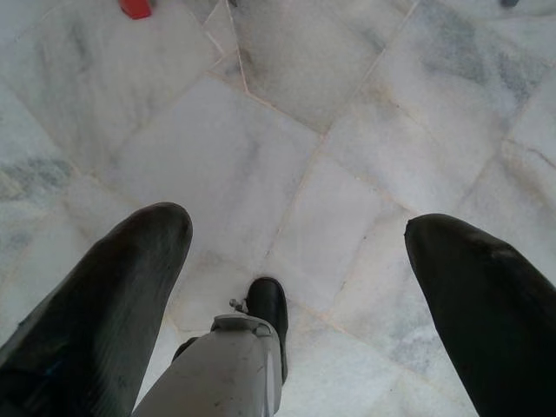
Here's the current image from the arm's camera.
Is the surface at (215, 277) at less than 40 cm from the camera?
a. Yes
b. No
b
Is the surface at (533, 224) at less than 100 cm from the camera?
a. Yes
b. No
a
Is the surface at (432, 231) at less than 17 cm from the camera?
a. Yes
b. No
a
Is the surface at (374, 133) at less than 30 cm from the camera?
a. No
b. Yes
a
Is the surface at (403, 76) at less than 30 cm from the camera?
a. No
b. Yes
a
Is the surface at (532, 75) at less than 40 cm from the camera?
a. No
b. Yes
a
